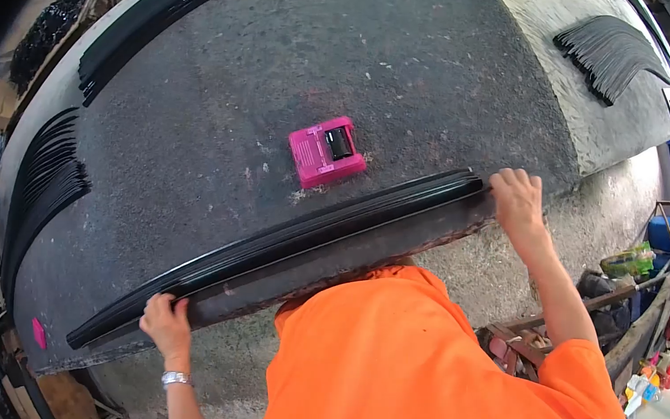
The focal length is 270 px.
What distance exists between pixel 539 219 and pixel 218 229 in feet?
1.824

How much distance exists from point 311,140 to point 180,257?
1.099 feet

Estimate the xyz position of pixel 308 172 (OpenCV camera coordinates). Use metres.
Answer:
(-0.044, -0.060, 0.444)

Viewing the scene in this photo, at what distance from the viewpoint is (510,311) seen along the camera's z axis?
1.262 metres

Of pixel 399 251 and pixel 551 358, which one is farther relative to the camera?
pixel 399 251

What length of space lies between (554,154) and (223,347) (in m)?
1.613

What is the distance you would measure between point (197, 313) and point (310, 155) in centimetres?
37.7

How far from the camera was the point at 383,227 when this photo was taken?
1.532 feet

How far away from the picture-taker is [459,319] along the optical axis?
1.198 feet

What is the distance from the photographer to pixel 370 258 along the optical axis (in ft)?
1.528

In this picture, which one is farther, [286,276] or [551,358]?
[286,276]

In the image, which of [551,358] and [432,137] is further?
[432,137]

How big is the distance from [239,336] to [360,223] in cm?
116.9

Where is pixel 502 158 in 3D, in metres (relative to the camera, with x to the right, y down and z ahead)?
(0.322, -0.110, 0.458)

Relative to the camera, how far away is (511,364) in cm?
91.9

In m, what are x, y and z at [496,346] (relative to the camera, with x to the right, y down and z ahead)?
(0.885, 0.746, 1.180)

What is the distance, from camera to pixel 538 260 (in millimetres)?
330

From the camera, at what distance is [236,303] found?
18.56 inches

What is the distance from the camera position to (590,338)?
0.768ft

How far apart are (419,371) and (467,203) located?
0.329 m

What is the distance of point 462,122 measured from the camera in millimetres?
467
